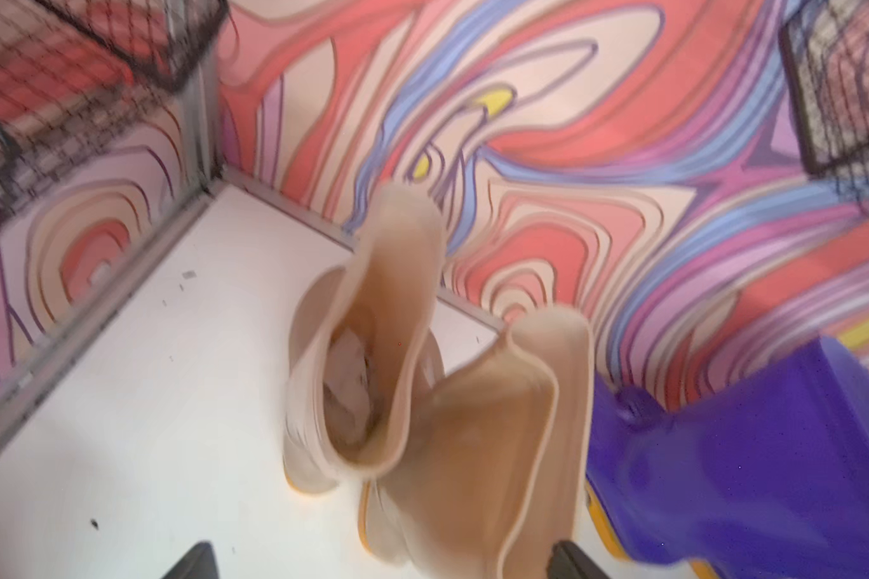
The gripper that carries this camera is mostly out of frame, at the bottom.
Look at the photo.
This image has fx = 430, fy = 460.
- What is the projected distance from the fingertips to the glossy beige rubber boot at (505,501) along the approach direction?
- 90mm.
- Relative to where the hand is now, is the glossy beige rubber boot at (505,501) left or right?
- Right.
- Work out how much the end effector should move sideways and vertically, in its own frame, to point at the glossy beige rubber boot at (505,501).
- Right: 61mm, down: 80mm.
